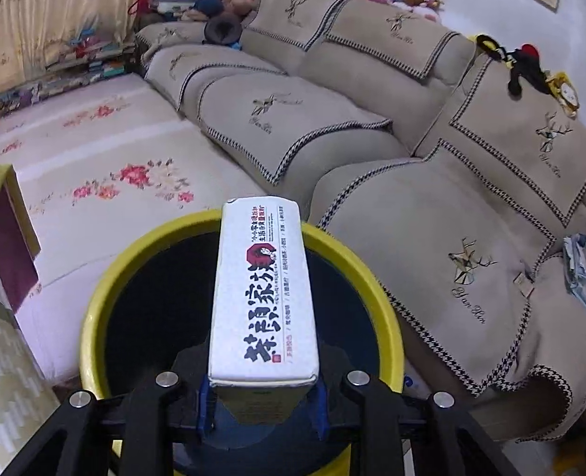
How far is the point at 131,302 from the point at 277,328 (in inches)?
6.65

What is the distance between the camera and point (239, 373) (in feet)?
0.217

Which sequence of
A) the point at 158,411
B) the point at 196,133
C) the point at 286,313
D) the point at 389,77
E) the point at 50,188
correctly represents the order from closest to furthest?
the point at 158,411 → the point at 286,313 → the point at 50,188 → the point at 389,77 → the point at 196,133

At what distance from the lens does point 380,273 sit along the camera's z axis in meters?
0.633

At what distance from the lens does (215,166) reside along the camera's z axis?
103.7cm

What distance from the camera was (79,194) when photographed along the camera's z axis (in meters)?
0.802

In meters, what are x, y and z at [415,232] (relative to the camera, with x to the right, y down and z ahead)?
(0.286, -0.015, 0.628)

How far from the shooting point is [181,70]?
1141 millimetres

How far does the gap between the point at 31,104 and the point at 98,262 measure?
1705 millimetres

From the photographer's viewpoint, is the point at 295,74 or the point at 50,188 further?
the point at 295,74

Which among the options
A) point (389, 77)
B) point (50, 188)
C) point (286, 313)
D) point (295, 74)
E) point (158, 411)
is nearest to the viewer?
point (158, 411)

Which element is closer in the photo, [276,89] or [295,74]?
[276,89]

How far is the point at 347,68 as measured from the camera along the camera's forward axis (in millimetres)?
1128

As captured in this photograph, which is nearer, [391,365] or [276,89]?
[391,365]

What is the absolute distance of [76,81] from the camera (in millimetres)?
1377

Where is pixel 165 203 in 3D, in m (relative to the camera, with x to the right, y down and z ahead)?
(-0.408, -0.118, 0.863)

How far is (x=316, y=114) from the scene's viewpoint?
86.1 centimetres

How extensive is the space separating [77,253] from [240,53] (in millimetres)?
1354

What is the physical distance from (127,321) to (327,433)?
0.186 metres

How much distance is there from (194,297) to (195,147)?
100.1 cm

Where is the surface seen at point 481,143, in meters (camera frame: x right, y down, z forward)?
(0.676, -0.336, 0.821)

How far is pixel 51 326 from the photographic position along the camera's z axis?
50.0 cm

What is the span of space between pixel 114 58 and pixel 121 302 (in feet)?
7.498
